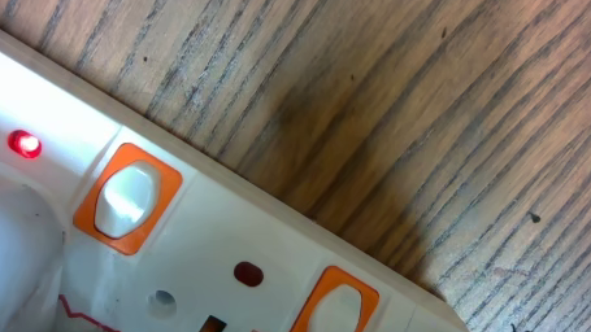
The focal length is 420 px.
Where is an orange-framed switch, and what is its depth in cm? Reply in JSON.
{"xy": [339, 288], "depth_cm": 10.2}
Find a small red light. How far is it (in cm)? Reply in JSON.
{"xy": [24, 143], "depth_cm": 8.9}
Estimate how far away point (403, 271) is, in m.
0.124
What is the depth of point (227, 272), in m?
0.098
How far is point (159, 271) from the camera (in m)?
0.097
